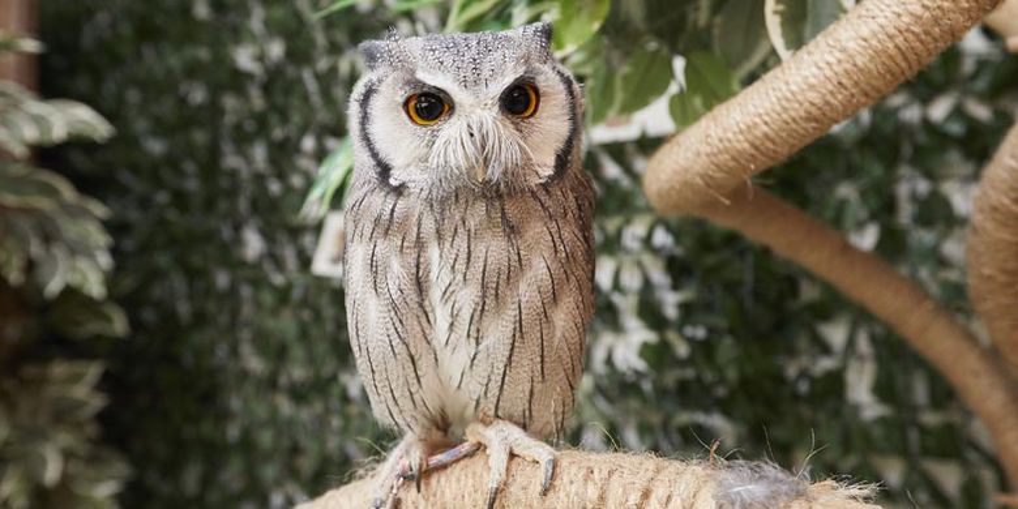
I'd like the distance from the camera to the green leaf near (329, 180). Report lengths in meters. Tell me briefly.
Looks like 0.678 meters.

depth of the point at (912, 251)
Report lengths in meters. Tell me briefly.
The depth is 0.877 meters.

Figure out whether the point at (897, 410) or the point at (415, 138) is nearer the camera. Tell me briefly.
Should be the point at (415, 138).

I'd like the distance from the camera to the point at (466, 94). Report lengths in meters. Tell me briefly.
Maybe 0.534 meters.

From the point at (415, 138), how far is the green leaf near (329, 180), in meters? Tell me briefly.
That's roughly 0.137 meters.

